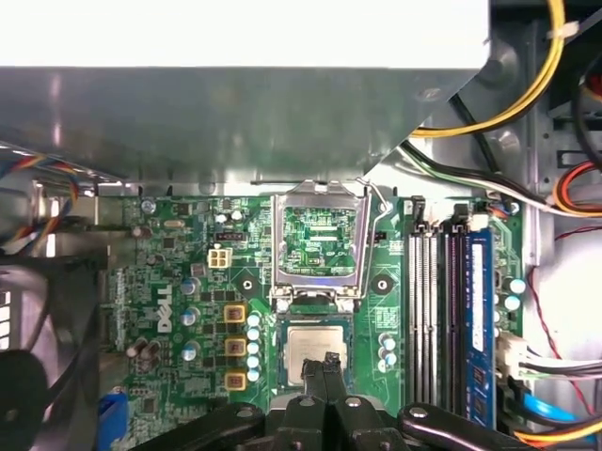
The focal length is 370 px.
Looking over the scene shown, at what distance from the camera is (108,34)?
0.068m

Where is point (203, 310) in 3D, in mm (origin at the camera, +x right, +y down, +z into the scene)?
(-55, 45, 208)

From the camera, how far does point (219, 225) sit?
0.208m

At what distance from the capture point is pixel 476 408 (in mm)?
190

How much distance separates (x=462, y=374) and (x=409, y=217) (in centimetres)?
9.0

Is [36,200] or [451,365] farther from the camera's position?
[451,365]

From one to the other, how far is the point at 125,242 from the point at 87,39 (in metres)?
0.146

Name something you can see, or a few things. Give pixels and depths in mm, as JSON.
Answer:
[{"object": "hinged load plate", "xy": [320, 245], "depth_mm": 209}, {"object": "cpu", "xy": [314, 349], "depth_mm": 201}]

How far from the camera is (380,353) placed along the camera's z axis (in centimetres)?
20.8

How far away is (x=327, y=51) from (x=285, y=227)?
0.477ft

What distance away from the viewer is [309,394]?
0.122m

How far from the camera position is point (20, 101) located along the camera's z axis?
0.086 m

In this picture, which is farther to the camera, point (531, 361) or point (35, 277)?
point (531, 361)

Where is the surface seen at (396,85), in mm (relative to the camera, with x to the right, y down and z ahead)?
(20, -30, 77)

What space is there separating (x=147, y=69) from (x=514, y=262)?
0.211 meters

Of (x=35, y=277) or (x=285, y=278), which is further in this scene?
(x=285, y=278)

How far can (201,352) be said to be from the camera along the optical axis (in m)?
0.207

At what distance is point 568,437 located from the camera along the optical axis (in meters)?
0.163
